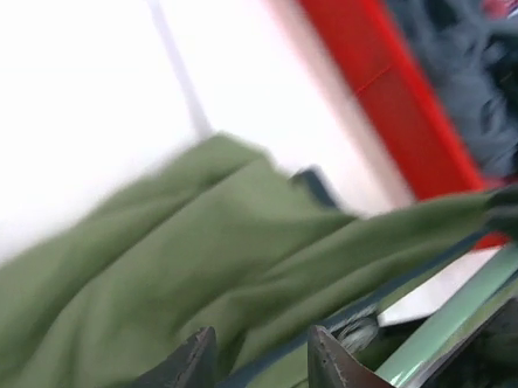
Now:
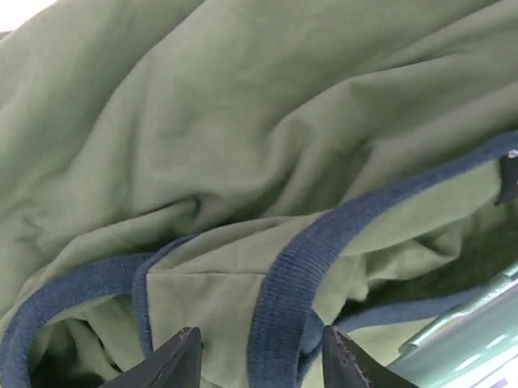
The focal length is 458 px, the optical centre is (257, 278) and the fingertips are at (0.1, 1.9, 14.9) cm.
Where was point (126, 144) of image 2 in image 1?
[69, 349]
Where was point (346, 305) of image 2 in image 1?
out of view
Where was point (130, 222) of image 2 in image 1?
out of view
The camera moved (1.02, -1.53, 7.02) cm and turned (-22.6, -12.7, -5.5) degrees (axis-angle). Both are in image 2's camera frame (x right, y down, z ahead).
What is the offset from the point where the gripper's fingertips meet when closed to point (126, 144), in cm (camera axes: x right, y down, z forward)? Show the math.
Same point in image 1: (69, 349)
Lens distortion: small
Corrected for the turn = (69, 349) rotated by (22.6, 12.7, 5.5) degrees = (180, 153)
Disparity in x = 180 - 126 = 54 px
Pixels from centre = 180 - 257 = -77 px
Depth = (focal length * move right - pixels from centre * move ahead) / disparity = (458 * 1.02 - (-77) * 7.02) / 54 = (467.16 - (-540.54)) / 54 = 1007.7 / 54 = 18.7 cm
Right of the camera = (x - centre x) * depth / focal length = (126 - 257) * 18.7 / 458 = -5.3 cm
Down from the camera = (y - centre y) * depth / focal length = (144 - 278) * 18.7 / 458 = -5.5 cm
From the fingertips = (right, down, depth) - fingertips = (-5.3, -5.5, 18.7) - (0.1, 1.9, 14.9) = (-5.4, -7.4, 3.8) cm
Would the fingertips close on that exact spot? no
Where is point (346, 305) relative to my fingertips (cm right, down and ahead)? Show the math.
Same point in image 1: out of view, so can't triangulate
Depth: about 23.6 cm
Right of the camera = (x - centre x) * depth / focal length = (346 - 257) * 23.6 / 458 = 4.6 cm
Down from the camera = (y - centre y) * depth / focal length = (305 - 278) * 23.6 / 458 = 1.4 cm
From the fingertips = (right, down, depth) - fingertips = (4.6, 1.4, 23.6) - (0.1, 1.9, 14.9) = (4.5, -0.5, 8.7) cm
Would the fingertips close on that exact spot? no
